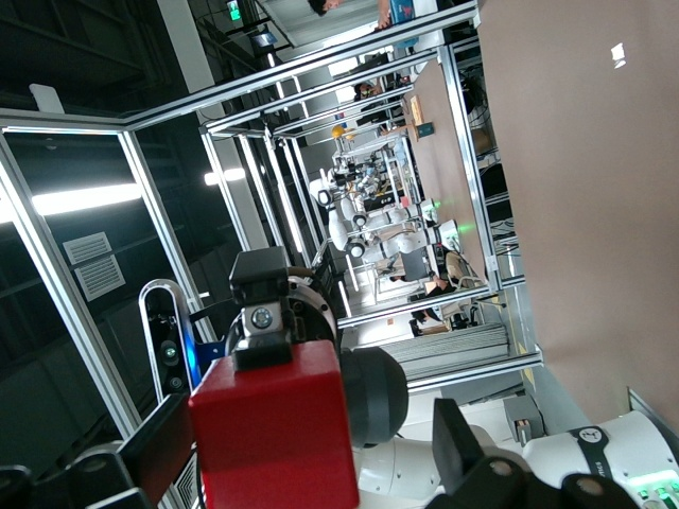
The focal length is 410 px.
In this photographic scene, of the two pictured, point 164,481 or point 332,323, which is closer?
point 164,481

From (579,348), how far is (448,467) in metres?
1.126

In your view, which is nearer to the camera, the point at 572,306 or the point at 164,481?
the point at 164,481

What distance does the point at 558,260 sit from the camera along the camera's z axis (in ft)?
3.477

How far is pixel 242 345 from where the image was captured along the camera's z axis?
0.470 ft

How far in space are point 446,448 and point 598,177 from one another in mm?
790

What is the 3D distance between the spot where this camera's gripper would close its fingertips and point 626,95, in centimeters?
69.5

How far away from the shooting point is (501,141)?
1.279 meters

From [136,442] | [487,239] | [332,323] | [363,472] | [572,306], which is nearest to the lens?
[136,442]

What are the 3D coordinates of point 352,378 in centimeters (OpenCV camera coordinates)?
(0.8, 9.6, 32.2)

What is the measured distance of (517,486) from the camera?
0.098 meters

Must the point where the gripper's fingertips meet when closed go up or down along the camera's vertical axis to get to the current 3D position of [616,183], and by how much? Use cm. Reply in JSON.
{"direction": "up", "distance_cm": 18.4}

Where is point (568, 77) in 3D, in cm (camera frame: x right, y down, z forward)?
(42.5, -33.6, 76.6)

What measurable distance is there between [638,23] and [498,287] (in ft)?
5.424

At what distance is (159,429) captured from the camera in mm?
125

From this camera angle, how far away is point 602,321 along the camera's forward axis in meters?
0.898

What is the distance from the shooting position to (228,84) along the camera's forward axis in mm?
1412

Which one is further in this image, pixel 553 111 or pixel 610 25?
pixel 553 111

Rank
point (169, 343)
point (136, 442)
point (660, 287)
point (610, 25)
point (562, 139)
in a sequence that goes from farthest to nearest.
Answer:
point (562, 139) → point (660, 287) → point (610, 25) → point (169, 343) → point (136, 442)

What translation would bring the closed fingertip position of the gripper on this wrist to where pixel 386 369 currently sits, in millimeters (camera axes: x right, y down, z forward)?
(47, 32, 167)

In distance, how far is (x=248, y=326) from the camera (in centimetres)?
15.3

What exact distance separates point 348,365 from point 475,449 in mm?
218

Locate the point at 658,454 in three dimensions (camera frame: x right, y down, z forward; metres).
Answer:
(0.571, 0.358, 0.736)

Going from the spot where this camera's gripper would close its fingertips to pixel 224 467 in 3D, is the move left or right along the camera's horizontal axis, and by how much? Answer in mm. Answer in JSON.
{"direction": "left", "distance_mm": 25}

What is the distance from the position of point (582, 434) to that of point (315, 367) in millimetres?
885

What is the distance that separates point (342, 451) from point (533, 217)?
119.0 cm

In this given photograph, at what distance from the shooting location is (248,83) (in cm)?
139.7
